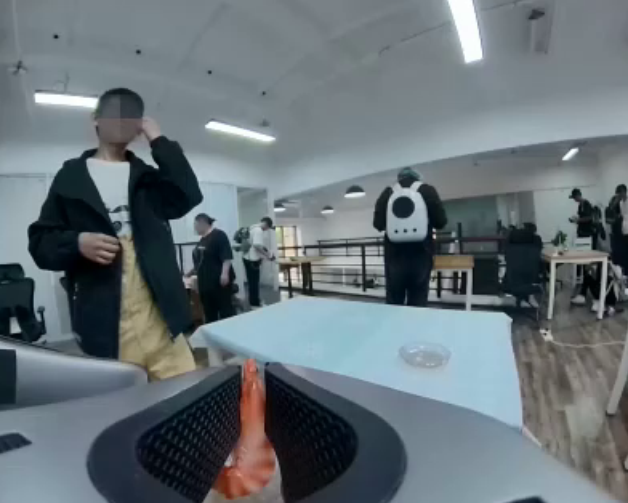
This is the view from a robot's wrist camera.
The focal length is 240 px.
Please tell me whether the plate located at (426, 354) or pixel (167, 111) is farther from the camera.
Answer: pixel (167, 111)
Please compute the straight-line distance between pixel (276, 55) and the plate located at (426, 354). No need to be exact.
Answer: 348 centimeters
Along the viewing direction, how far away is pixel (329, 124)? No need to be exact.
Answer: 396 centimeters
